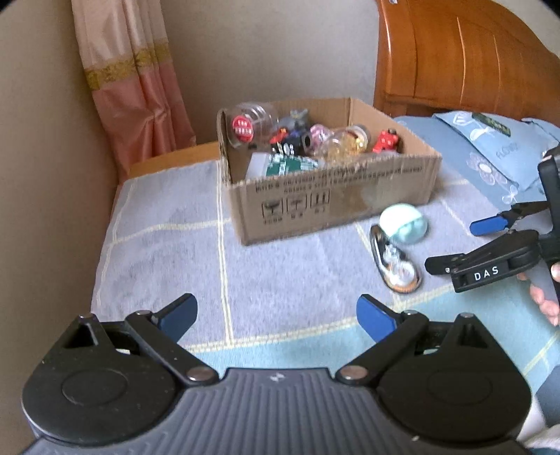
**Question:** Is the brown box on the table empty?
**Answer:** No, the box contains several items.

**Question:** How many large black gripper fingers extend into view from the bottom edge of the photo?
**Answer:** Two

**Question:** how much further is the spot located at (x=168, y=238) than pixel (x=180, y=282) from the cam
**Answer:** Around 0.04 metres.

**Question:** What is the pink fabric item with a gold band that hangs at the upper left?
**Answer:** A curtain

